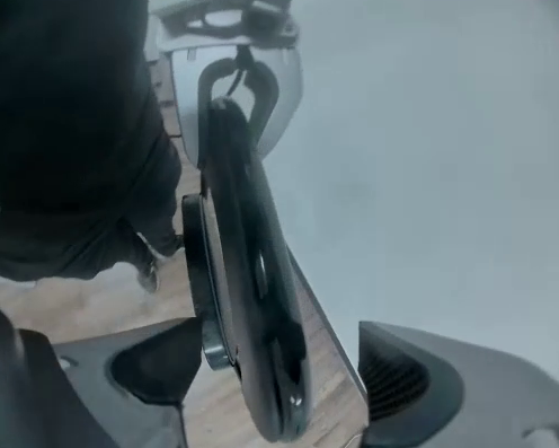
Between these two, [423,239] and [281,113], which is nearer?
[281,113]

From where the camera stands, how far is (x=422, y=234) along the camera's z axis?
44.2 cm

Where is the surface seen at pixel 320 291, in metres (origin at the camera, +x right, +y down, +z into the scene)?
(0.262, 0.428, 1.011)

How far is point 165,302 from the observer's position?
753mm

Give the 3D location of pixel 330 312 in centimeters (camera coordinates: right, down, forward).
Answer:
(33.1, 56.2, 98.3)

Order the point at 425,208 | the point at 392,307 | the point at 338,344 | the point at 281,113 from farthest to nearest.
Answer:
the point at 338,344 → the point at 392,307 → the point at 425,208 → the point at 281,113

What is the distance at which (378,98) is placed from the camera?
0.41 m

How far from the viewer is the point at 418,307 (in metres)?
0.49

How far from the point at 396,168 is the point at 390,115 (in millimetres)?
162

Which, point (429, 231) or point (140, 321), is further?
point (140, 321)

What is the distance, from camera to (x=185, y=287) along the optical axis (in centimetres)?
81.0

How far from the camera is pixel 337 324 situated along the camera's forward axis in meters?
0.96

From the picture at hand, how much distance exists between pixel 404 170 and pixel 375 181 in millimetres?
108

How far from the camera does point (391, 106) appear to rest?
390 millimetres

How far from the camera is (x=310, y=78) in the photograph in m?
0.59

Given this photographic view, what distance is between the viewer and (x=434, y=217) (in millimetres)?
398

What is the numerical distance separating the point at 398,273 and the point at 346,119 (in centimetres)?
60.5

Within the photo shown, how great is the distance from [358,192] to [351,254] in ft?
0.93

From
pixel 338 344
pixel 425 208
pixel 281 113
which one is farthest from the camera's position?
pixel 338 344

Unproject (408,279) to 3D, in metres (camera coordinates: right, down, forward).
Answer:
(0.475, 0.197, 0.514)

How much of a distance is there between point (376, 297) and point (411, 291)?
0.18 m

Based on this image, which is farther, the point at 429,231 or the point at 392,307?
the point at 392,307

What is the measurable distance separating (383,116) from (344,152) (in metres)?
0.20
